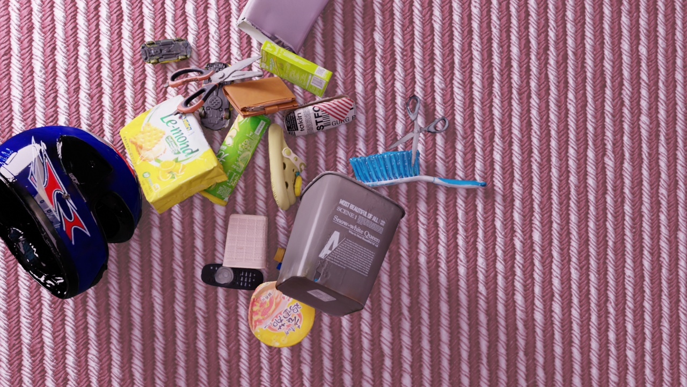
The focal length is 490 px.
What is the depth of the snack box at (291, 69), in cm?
106.8
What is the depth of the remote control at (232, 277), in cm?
109.3
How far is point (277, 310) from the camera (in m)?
1.007
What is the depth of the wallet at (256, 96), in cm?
104.5
